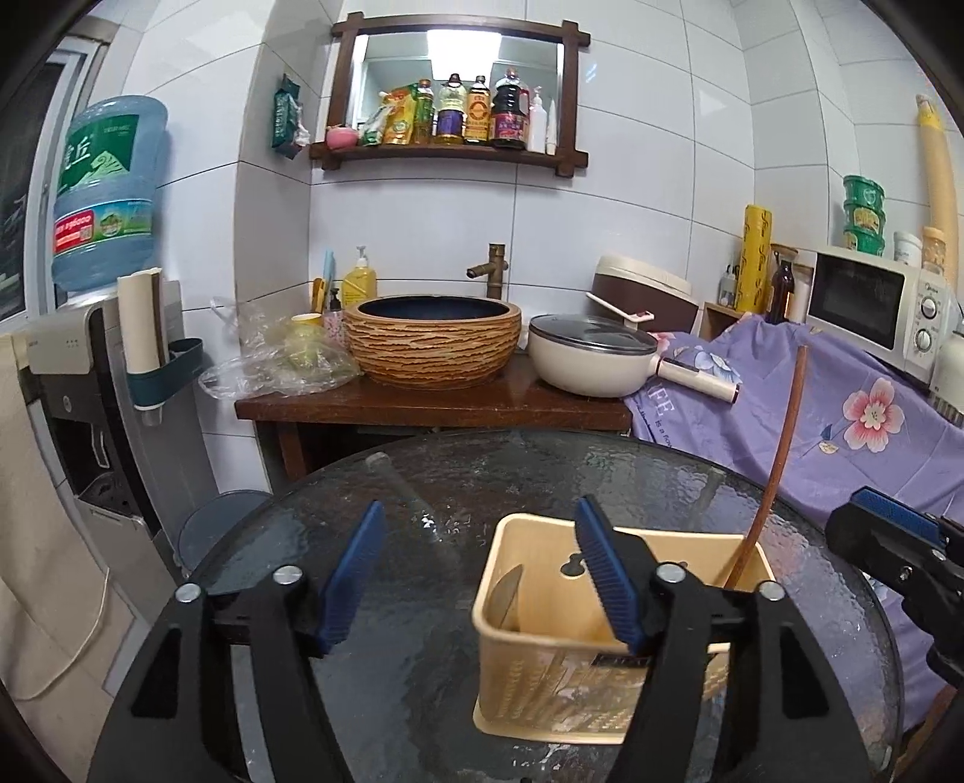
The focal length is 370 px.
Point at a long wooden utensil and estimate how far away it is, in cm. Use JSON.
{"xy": [778, 458], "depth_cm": 14.7}
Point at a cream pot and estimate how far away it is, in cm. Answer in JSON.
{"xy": [594, 356], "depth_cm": 65.6}
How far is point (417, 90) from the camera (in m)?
0.703
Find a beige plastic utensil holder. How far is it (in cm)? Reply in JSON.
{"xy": [561, 669], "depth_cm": 11.9}
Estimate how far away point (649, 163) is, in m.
0.885
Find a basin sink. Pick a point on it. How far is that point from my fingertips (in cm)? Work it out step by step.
Where the fingertips would meet: pixel (480, 501), depth ≈ 13.1 cm
Basin sink: pixel (434, 338), depth ≈ 63.8 cm
Ahead = object depth − fingertip depth = 63.8 − 13.1 = 50.7 cm
Right of the fingertips ≈ -8.2 cm
Down from the fingertips ≈ -15.2 cm
Distance = √(ahead² + right² + down²) = √(50.7² + (-8.2)² + (-15.2)²) = 53.6 cm
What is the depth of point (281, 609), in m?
0.060
